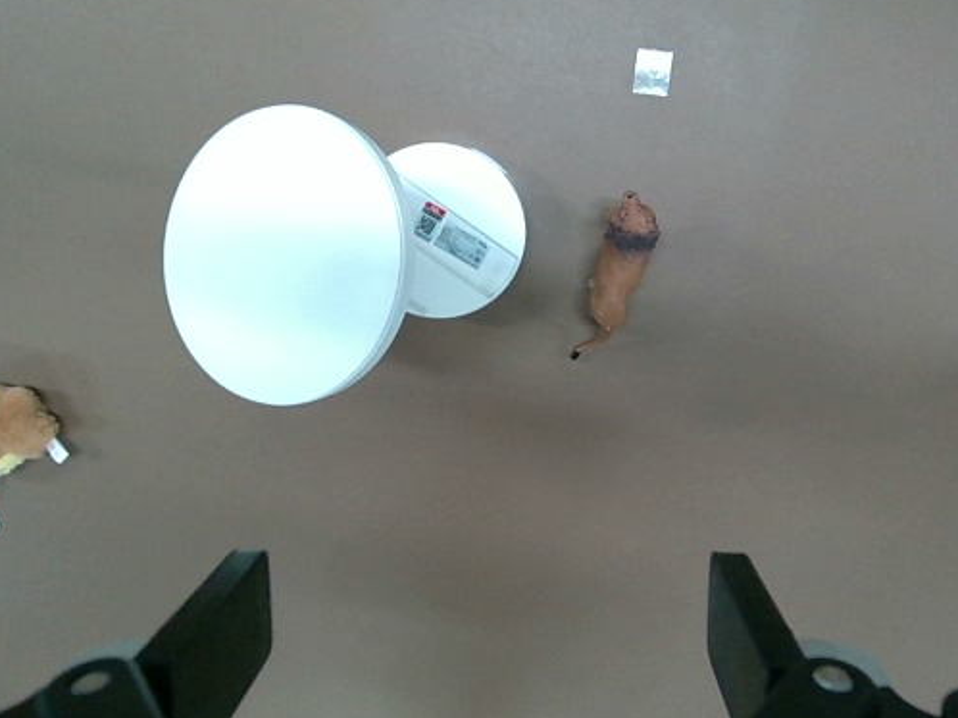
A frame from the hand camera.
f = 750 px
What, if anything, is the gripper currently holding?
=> Nothing; the gripper is empty.
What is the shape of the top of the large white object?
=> The top of the large white object is circular.
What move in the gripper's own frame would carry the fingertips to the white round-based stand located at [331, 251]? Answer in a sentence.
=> Seen from the gripper's frame, the fingertips reach the white round-based stand located at [331, 251] by moving 0.067 metres to the left, 0.066 metres up and 0.120 metres forward.
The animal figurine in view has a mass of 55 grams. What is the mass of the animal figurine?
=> The animal figurine has a mass of 55 grams.
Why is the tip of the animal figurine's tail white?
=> It is black, not white.
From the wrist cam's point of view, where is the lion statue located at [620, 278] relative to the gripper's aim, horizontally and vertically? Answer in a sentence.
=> You point straight at the lion statue located at [620, 278] after moving 0.062 metres to the right and 0.041 metres up.
